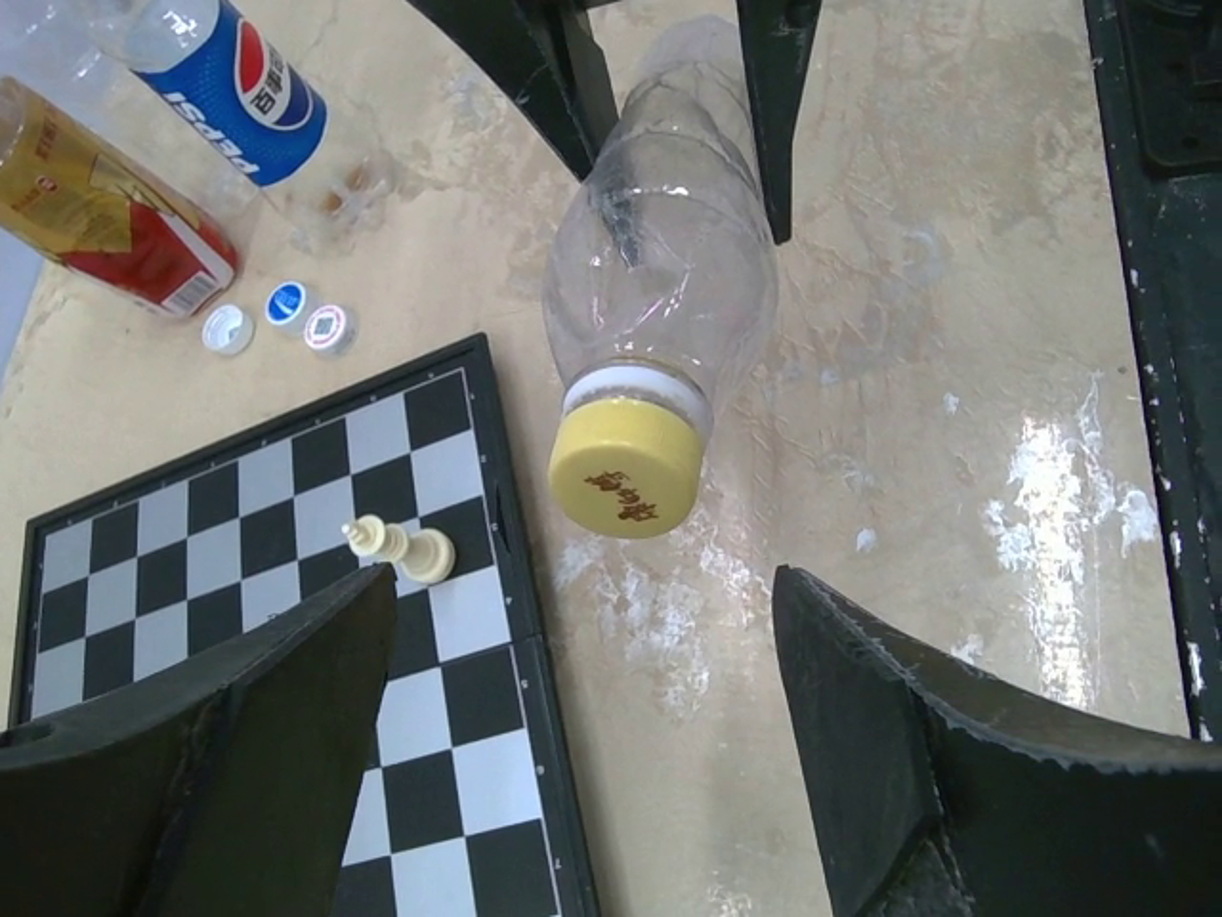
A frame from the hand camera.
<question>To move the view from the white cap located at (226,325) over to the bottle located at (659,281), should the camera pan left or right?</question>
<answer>right</answer>
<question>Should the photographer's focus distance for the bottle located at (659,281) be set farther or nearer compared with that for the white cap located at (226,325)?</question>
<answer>nearer</answer>
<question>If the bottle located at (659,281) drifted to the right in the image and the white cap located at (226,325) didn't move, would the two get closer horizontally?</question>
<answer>no</answer>
